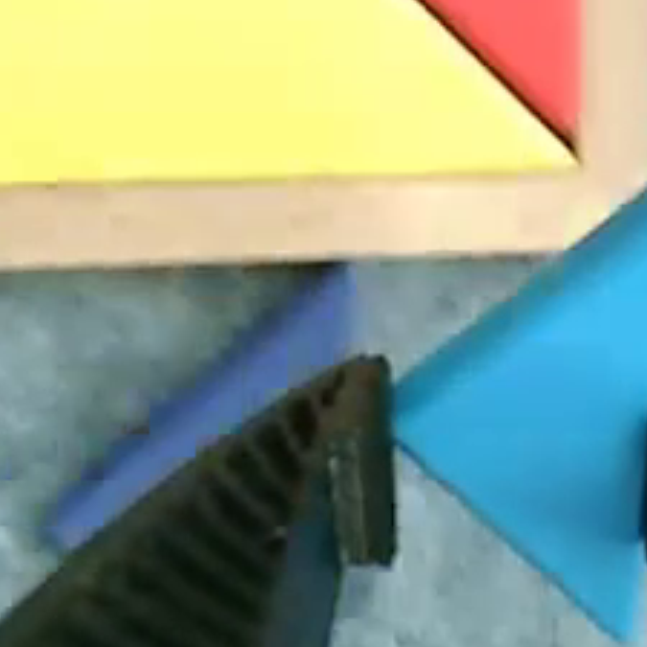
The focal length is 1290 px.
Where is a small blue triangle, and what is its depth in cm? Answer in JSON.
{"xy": [303, 337], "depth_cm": 14.8}
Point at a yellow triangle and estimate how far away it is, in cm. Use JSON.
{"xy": [116, 1], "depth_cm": 13.7}
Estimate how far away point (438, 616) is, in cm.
16.5
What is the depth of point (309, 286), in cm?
15.1
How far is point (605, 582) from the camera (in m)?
0.12
